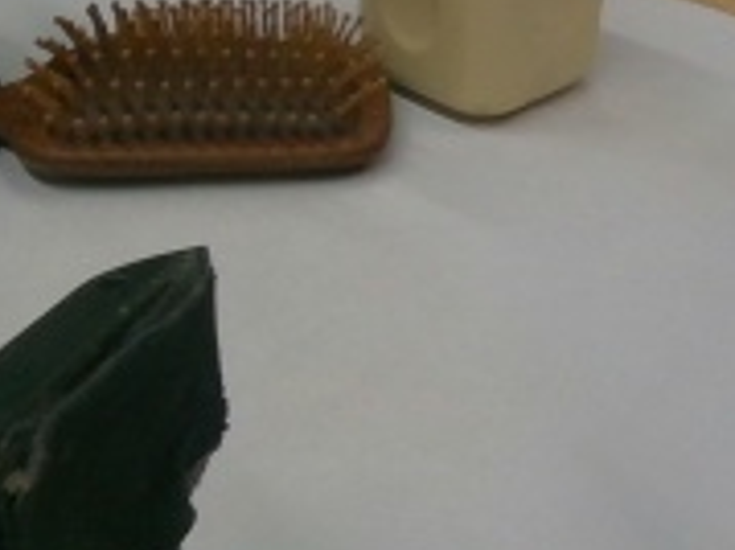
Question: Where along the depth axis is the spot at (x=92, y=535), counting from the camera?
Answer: about 7.3 centimeters

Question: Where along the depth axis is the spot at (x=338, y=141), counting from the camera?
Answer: about 31.2 centimeters

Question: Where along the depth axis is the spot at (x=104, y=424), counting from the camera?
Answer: about 7.4 centimeters

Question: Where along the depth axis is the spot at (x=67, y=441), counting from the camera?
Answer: about 6.9 centimeters

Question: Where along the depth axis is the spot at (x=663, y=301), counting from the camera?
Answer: about 26.0 centimeters

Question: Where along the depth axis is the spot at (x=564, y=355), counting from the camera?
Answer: about 24.4 centimeters

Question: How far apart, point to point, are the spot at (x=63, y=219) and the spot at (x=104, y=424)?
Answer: about 24.3 centimeters

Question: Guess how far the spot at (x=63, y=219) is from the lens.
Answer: about 30.3 centimeters

